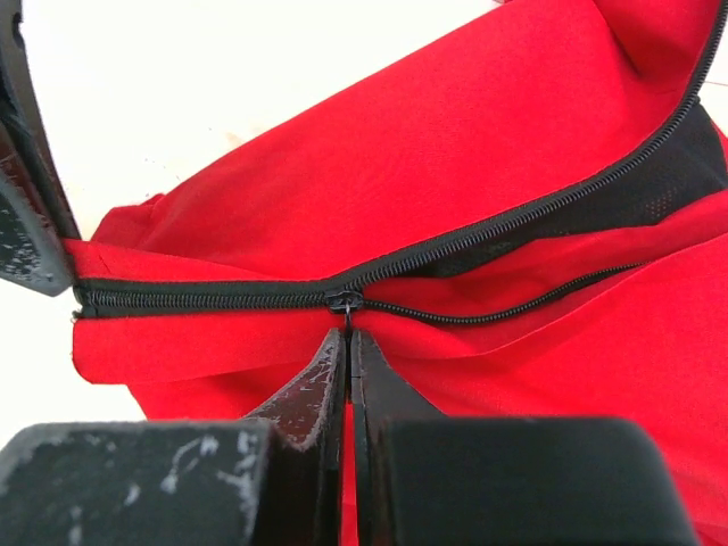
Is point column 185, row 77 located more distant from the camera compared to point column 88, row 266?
Yes
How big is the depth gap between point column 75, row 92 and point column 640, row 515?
Approx. 0.222 m
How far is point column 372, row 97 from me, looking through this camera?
Approx. 0.215 m
